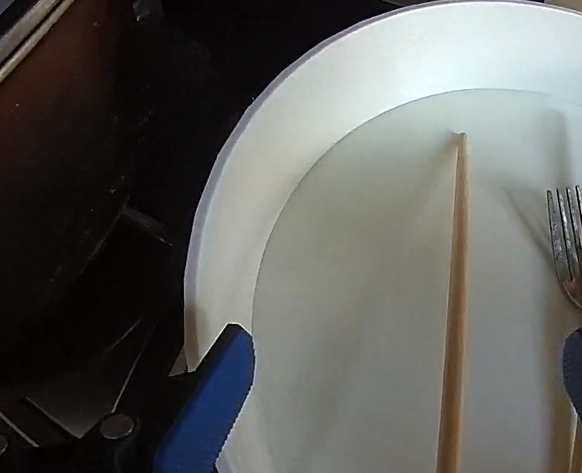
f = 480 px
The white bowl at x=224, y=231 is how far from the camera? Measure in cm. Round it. approx. 17 cm
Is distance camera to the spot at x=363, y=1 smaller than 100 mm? nope
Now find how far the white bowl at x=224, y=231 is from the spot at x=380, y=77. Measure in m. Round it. approx. 0.11 m
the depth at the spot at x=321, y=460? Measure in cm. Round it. approx. 17 cm
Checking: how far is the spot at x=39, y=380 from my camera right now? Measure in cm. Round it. approx. 17 cm
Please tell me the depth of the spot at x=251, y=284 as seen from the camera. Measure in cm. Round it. approx. 20 cm
